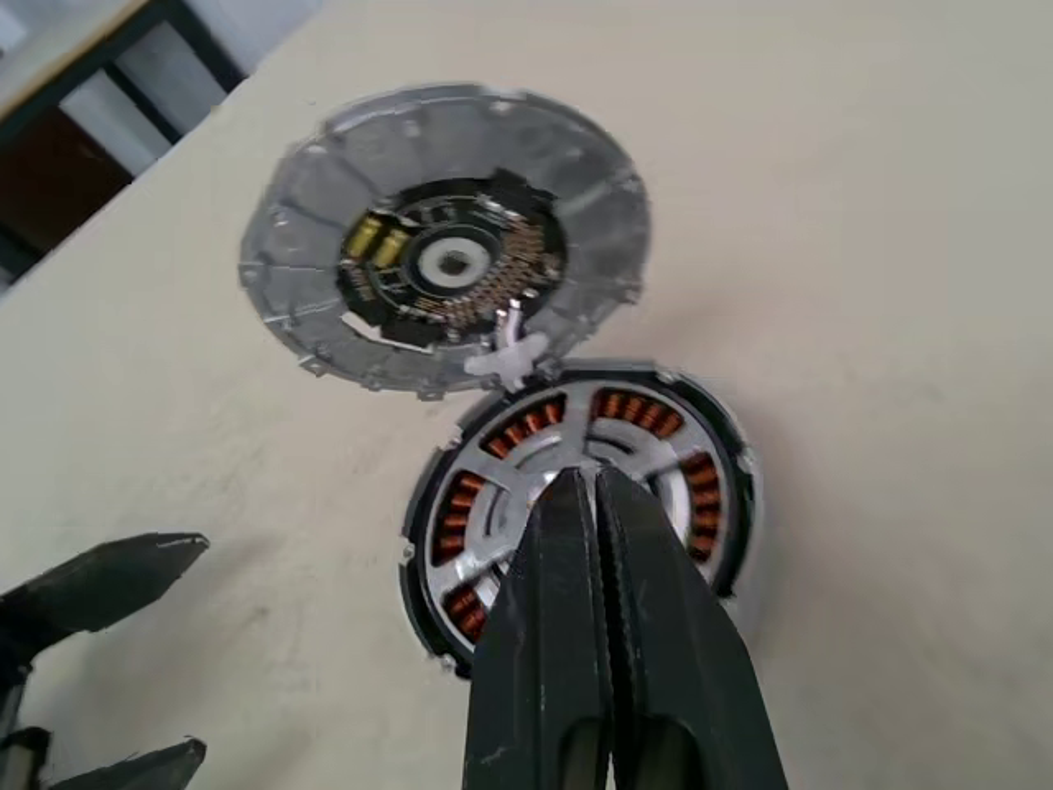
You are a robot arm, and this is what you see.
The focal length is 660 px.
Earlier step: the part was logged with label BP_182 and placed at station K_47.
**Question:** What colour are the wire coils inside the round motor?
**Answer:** Copper orange

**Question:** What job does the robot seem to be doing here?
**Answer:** Taking apart or assembling a motor

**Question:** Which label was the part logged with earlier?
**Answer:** The part was logged with label BP_182.

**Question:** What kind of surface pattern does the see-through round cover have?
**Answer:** It has thin raised lines running outward from the middle like spokes.

**Question:** Grasp planning: width of the lid near (315,216) in cm? A rough figure will do. Tell me briefly.
**Answer:** 9 centimeters

